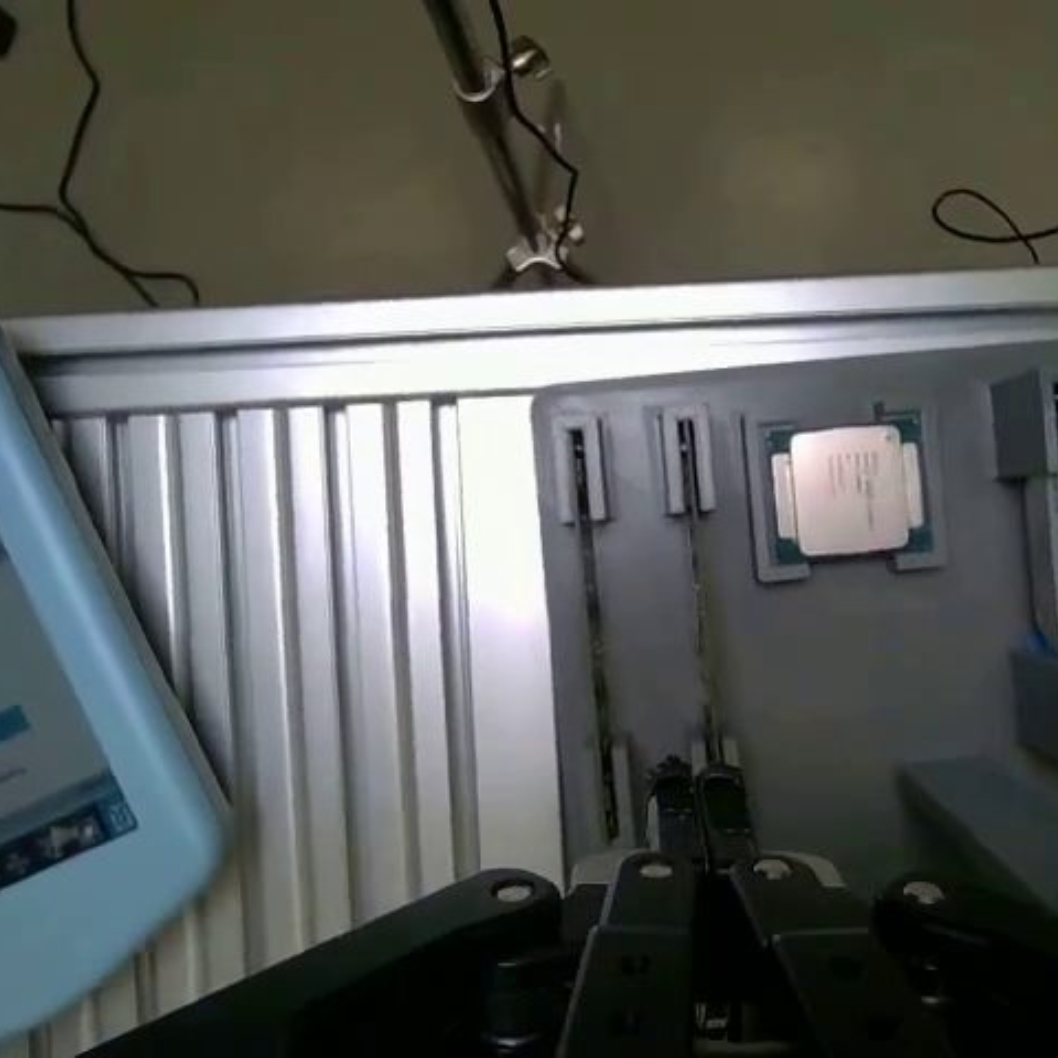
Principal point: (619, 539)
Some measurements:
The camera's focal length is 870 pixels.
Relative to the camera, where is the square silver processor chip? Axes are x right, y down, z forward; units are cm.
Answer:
[7.7, -1.0, 29.1]
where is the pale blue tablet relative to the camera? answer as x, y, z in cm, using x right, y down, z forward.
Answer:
[-17.7, 8.6, 27.7]
